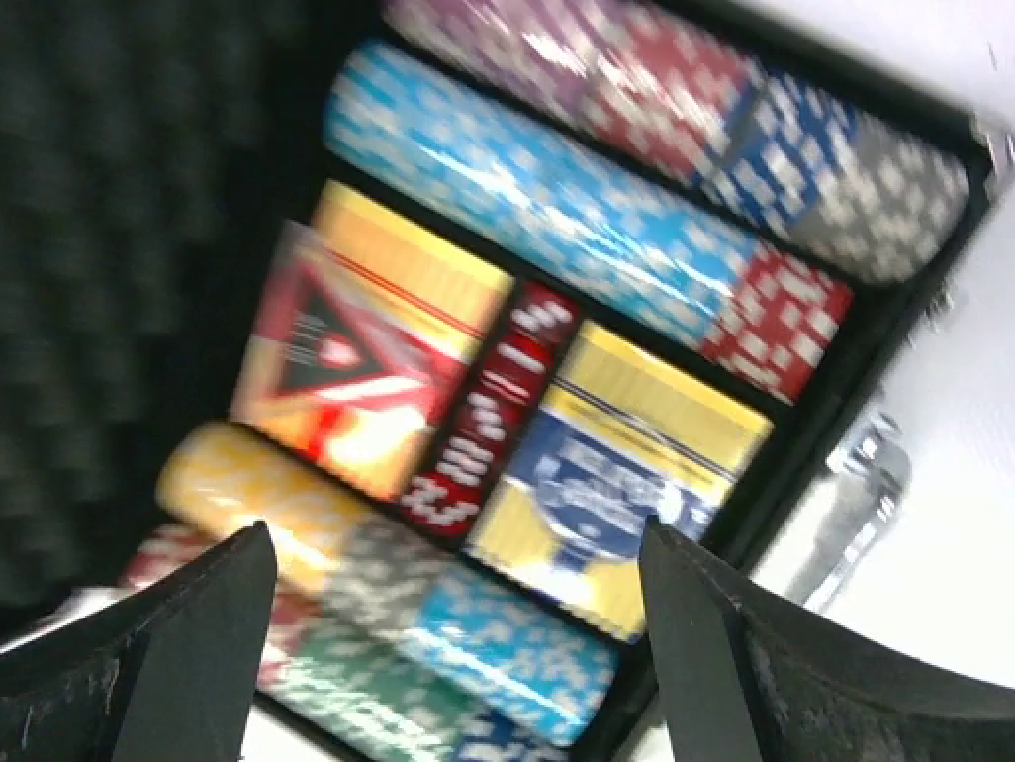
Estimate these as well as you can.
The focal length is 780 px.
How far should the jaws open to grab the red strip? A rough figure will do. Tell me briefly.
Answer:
Looks like 3 centimetres.
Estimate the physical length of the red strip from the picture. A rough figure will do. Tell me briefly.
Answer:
Roughly 10 centimetres at its longest.
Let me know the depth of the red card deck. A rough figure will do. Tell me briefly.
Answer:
27 centimetres.
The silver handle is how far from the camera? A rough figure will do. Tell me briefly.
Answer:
27 centimetres or so.
